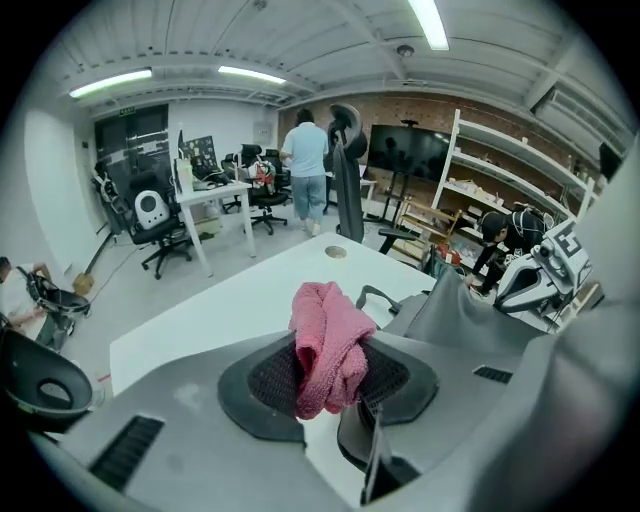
**Would you say pixel (423, 282) is behind the person near (306, 169), depth-wise, from the camera's view?**
no

**Tell me how far into the scene pixel (435, 230) sits, measured from the camera. Answer in meters. Answer in a sentence.**
In camera coordinates, pixel (435, 230) has a depth of 1.61 m.

**is pixel (381, 224) more distant from the lens than pixel (415, 158)**
yes

**What's the camera depth reading for pixel (325, 289) in meters? Answer in a sentence.**
Pixel (325, 289) sits 0.13 m from the camera.

**How far is it from the person near (306, 169) over to pixel (435, 230) in meters? Answer in a sentence.**
Taking depth into account, the person near (306, 169) and pixel (435, 230) are 1.70 m apart.

**Pixel (251, 237) and pixel (448, 196): which is further from the camera? Answer in a sentence.**
Of pixel (251, 237) and pixel (448, 196), the one sitting further away is pixel (448, 196).

**Compute the norm of the vector from pixel (251, 237) to pixel (415, 158). Answer in meters. Answer in a sentence.**
Measured point to point, pixel (251, 237) and pixel (415, 158) are 2.49 m apart.

